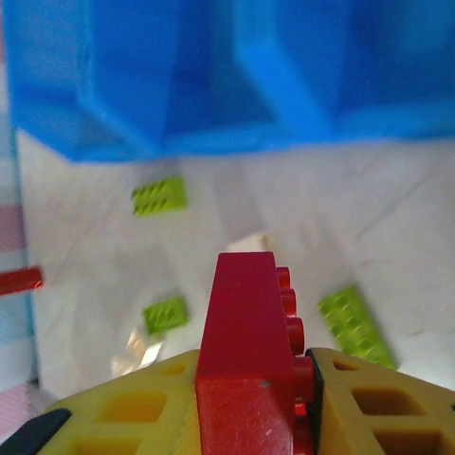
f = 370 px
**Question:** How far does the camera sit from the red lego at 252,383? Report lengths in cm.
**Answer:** About 6.8 cm

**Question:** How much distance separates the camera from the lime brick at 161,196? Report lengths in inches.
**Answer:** About 14.3 in

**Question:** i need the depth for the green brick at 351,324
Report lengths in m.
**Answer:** About 0.256 m

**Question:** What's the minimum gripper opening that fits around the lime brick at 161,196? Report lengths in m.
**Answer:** About 0.030 m

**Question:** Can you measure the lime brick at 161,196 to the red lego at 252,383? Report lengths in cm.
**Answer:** About 31.5 cm

